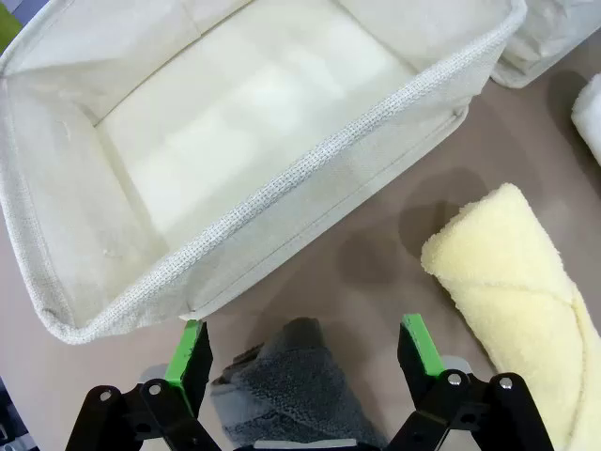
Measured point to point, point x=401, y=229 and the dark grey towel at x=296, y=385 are 0.128 m apart.
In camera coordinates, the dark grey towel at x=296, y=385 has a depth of 0.163 m.
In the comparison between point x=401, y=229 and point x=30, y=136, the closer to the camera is point x=30, y=136.
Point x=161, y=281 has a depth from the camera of 0.113 m.
